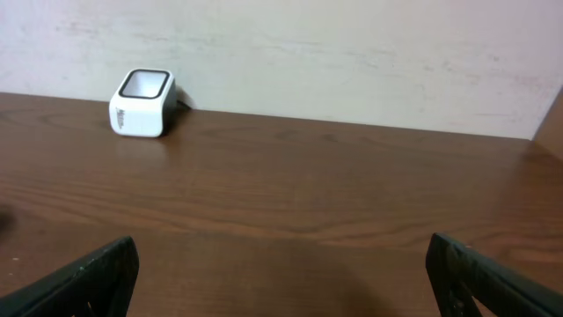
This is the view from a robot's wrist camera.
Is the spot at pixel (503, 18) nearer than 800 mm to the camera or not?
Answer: yep
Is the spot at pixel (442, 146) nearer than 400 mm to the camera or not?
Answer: nope
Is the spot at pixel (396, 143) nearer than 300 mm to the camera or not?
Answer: nope
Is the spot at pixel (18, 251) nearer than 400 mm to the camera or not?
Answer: yep
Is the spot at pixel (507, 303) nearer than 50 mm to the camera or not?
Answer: nope
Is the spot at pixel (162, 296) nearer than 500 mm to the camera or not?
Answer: yep
